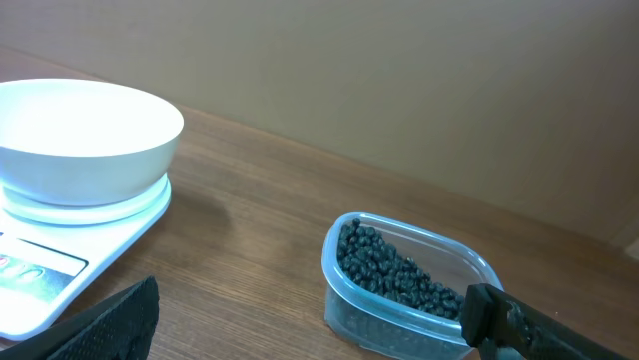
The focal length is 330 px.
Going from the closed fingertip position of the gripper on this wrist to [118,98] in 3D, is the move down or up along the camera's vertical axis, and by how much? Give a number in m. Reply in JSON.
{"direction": "up", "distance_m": 0.126}

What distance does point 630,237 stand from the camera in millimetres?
606

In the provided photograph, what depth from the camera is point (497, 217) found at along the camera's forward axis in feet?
1.898

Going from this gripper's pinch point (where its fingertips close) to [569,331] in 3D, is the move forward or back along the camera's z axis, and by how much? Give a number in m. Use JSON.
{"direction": "back", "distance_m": 0.029}

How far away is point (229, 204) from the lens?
0.405 metres

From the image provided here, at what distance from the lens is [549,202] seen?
60.4cm

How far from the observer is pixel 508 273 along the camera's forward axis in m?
0.440

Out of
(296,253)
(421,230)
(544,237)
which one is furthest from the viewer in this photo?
(544,237)

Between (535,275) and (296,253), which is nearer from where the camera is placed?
(296,253)

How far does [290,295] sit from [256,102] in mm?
404

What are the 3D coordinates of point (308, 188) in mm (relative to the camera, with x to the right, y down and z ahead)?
(-12, 14, 490)

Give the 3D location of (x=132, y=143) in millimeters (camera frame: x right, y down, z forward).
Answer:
(-209, -41, 366)

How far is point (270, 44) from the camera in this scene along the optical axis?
561 mm

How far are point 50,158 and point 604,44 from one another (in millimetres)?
700

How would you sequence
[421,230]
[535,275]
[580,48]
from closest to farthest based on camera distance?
[421,230] < [535,275] < [580,48]

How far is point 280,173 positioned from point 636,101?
22.66 inches

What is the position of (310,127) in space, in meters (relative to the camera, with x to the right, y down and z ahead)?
(-0.011, -0.098, 0.615)

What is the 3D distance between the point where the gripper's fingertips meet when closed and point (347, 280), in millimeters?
154

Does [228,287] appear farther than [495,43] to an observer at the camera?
No

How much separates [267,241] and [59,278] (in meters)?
0.186

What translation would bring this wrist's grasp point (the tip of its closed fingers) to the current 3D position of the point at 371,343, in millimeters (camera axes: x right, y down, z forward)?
(47, 101, 173)

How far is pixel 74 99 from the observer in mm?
344

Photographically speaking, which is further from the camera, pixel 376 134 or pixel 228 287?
pixel 376 134

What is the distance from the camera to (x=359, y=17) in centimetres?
52.0

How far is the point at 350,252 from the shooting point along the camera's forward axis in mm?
282

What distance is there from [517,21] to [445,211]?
1.026 ft

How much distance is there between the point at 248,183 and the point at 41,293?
26.0 cm
